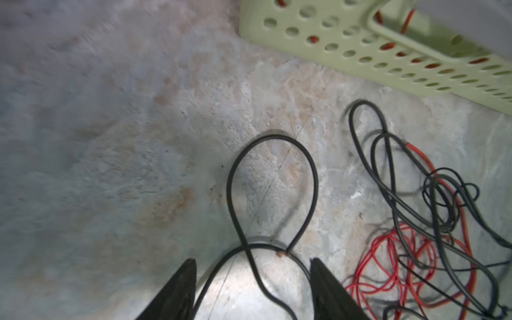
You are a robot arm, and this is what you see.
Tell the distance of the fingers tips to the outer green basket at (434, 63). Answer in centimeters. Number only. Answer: 17.6
